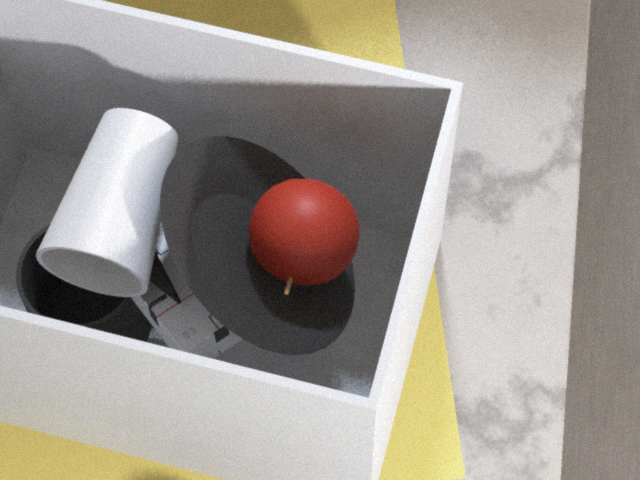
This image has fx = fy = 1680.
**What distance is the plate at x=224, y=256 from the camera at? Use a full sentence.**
The plate at x=224, y=256 has a depth from the camera of 98 cm.

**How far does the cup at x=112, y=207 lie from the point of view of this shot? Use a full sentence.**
The cup at x=112, y=207 appears at a camera distance of 95 cm.

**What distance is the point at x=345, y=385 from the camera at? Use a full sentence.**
The estimated depth of the point at x=345, y=385 from the camera is 110 cm.

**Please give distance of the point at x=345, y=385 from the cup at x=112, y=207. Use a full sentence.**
The straight-line distance between the point at x=345, y=385 and the cup at x=112, y=207 is 23 cm.

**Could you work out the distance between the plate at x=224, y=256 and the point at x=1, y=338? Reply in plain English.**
Straight-line distance, the plate at x=224, y=256 to the point at x=1, y=338: 14 cm.

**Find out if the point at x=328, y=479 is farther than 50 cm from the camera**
yes

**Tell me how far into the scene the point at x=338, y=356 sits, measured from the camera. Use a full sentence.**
Looking through the camera, the point at x=338, y=356 is about 111 cm away.

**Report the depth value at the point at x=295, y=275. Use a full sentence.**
From the lens, the point at x=295, y=275 is about 96 cm away.

